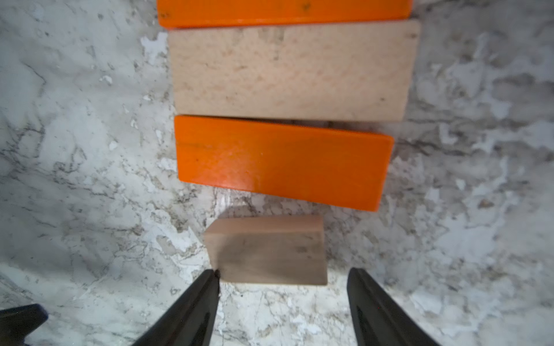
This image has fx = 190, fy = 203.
the tan bar seen at [290, 71] forward separation from the fingertips along the approach axis: 1.5 centimetres
Image-frame vertical shift to point the jaws at the small tan block seen at [267, 248]: Up
tool-frame planar gripper move to the tan bar seen at [290, 71]: 0.4 centimetres to the right / 8.7 centimetres up
the small tan block seen at [267, 248] horizontal offset from tool tip: 0.6 centimetres to the left
